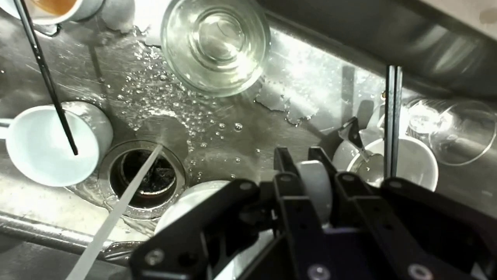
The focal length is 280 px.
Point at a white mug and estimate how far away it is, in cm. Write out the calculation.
Position in the image: (44, 158)
Edges: (51, 105), (64, 186)
Span in pixels = √((64 - 51)² + (186 - 105)²) = 82 px
True span ≈ 8.8 cm
Distance = focal length × true span / span in pixels = 280 × 8.8 / 82 = 30.0 cm
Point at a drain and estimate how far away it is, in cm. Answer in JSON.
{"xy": [163, 182], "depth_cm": 40.7}
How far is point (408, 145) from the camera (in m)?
0.34
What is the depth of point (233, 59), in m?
0.32
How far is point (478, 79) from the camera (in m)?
0.28
